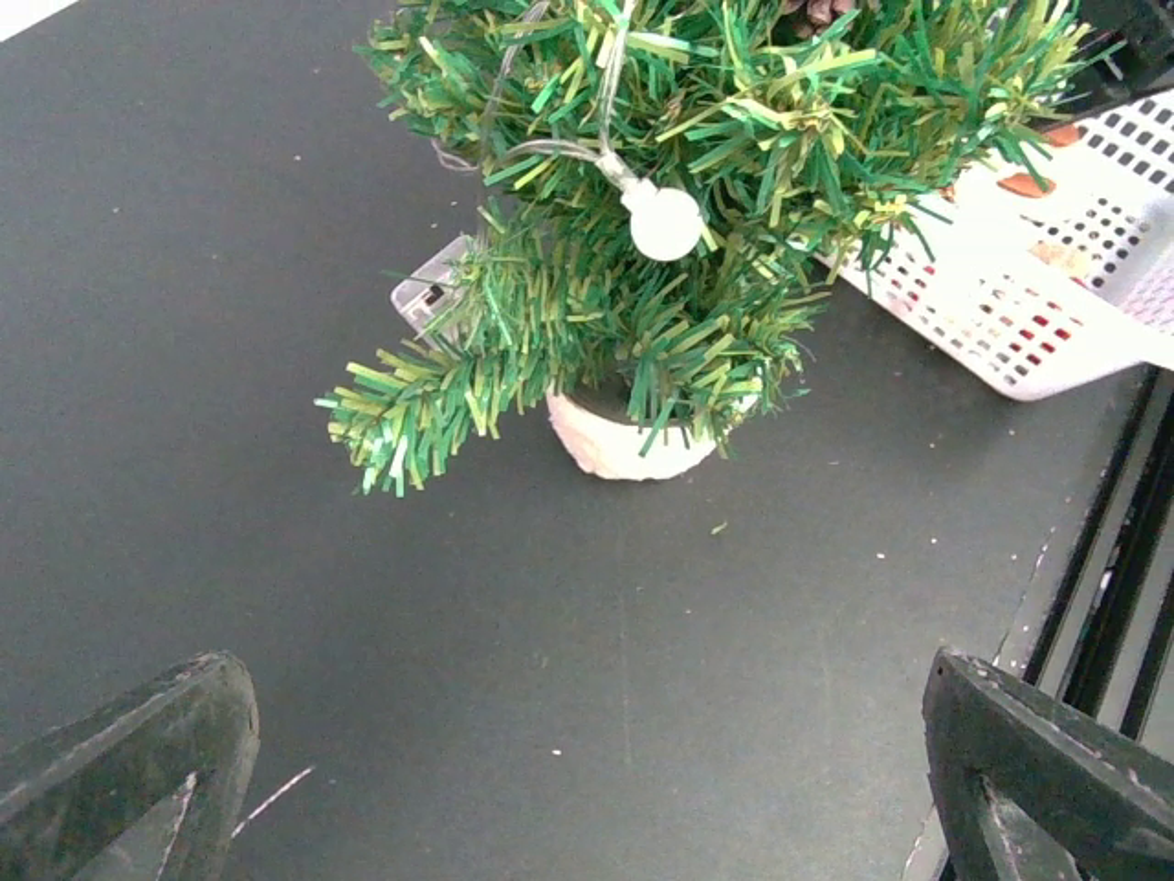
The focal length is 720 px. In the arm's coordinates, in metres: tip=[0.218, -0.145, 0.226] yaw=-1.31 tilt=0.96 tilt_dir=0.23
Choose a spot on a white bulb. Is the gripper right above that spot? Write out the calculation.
White bulb: at (666, 215)
Going straight down, the gripper lands at: (571, 797)
Offset right in the image ~ 0.016 m
Offset up in the image ~ 0.102 m
Image right, in the arm's axes = (cos(yaw), sin(yaw)) = (cos(-1.31), sin(-1.31)) = (0.258, -0.966)
Image up, in the arm's axes = (-sin(yaw), cos(yaw)) = (0.966, 0.258)
Move = offset right * image right + offset up * image up = 0.016 * (0.258, -0.966) + 0.102 * (0.966, 0.258) = (0.103, 0.011) m
New position = tip + move = (0.218, -0.145) + (0.103, 0.011) = (0.321, -0.134) m
Distance to move = sqrt(0.103**2 + 0.011**2) = 0.104 m
Lined up (within 0.02 m)? 0.104 >= 0.02, so no
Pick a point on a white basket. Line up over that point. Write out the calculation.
White basket: at (1041, 334)
Going straight down, the gripper lands at: (571, 797)
Offset right in the image ~ 0.203 m
Offset up in the image ~ 0.182 m
Image right, in the arm's axes = (cos(yaw), sin(yaw)) = (cos(-1.31), sin(-1.31)) = (0.258, -0.966)
Image up, in the arm's axes = (-sin(yaw), cos(yaw)) = (0.966, 0.258)
Move = offset right * image right + offset up * image up = 0.203 * (0.258, -0.966) + 0.182 * (0.966, 0.258) = (0.228, -0.149) m
New position = tip + move = (0.218, -0.145) + (0.228, -0.149) = (0.446, -0.294) m
Distance to move = sqrt(0.228**2 + (-0.149)**2) = 0.272 m
Lined up already (within 0.02 m)? 0.272 >= 0.02, so no
